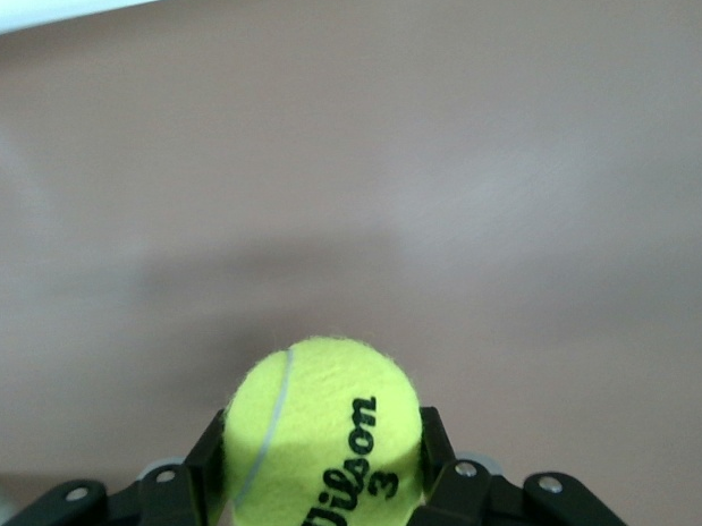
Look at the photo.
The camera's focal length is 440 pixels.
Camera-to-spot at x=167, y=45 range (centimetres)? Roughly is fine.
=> 34cm from the camera.
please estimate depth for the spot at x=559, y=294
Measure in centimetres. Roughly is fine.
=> It's 34cm away.
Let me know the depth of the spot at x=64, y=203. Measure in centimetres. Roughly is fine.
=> Approximately 35cm.
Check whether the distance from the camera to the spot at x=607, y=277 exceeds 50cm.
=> No.
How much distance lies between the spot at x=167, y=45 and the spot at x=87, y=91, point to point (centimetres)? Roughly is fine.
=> Somewhere around 7cm.
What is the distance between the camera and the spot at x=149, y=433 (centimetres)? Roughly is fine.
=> The spot at x=149, y=433 sits about 36cm away.
